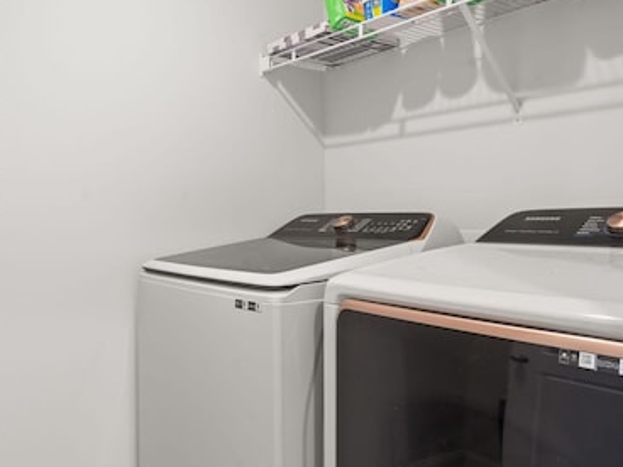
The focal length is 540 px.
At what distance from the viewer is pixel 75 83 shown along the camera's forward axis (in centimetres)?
163

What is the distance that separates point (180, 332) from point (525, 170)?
1.18m

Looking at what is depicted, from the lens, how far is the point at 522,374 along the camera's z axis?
920mm

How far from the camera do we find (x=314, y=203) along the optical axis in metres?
2.40

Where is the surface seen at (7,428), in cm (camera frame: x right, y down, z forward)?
(-91, 59, 150)

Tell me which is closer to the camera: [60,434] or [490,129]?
[60,434]

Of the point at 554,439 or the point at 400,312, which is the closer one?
the point at 554,439

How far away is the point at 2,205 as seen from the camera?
148 centimetres

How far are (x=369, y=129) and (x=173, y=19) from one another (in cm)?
88

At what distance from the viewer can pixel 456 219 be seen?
199 centimetres

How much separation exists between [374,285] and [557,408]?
40 cm

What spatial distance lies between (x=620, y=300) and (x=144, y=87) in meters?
1.51

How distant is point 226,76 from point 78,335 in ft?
3.61

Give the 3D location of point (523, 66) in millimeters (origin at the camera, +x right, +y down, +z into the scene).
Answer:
(654, -526, 1810)

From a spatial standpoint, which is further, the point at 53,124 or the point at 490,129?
the point at 490,129

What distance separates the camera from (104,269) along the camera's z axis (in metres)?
1.71

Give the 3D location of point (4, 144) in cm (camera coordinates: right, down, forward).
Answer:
(-91, -26, 148)

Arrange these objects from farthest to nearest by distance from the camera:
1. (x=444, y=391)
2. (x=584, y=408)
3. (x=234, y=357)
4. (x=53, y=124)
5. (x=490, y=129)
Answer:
(x=490, y=129) > (x=53, y=124) > (x=234, y=357) > (x=444, y=391) > (x=584, y=408)

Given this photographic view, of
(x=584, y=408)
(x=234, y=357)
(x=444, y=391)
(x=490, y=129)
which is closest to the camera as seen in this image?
(x=584, y=408)

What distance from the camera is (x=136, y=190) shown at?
5.86ft

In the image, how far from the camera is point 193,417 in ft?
4.81

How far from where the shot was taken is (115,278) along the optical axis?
173 cm

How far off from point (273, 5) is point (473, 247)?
1.34 meters
